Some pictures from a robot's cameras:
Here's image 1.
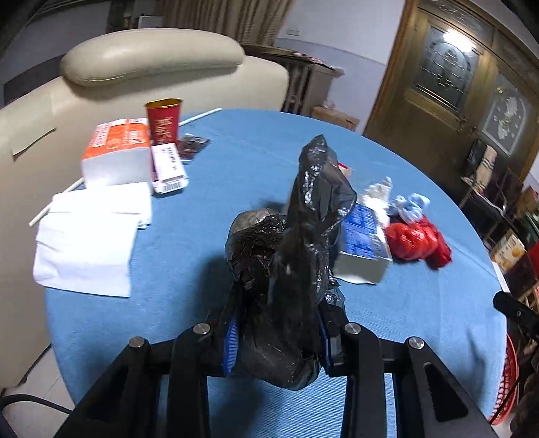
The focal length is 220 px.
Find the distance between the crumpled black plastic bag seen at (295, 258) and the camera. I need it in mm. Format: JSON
{"answer_mm": 89}

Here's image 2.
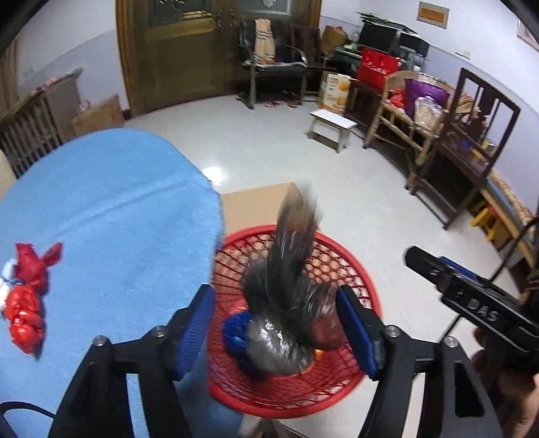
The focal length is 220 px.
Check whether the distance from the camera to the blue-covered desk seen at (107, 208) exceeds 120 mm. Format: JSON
{"answer": true}

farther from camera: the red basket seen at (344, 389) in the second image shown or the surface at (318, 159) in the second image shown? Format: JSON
{"answer": "surface at (318, 159) in the second image shown"}

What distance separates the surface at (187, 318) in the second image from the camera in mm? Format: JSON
{"answer_mm": 80}

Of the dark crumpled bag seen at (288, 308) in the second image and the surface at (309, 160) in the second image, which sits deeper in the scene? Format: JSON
{"answer": "surface at (309, 160) in the second image"}

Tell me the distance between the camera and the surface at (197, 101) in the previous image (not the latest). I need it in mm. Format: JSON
{"answer_mm": 533}

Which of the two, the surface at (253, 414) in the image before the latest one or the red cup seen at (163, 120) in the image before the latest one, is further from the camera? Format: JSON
{"answer": "red cup seen at (163, 120) in the image before the latest one"}

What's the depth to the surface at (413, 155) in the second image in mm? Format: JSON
{"answer_mm": 1343}

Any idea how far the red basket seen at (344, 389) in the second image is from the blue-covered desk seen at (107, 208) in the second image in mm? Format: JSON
{"answer_mm": 375}

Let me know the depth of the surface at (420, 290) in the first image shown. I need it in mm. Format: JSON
{"answer_mm": 214}

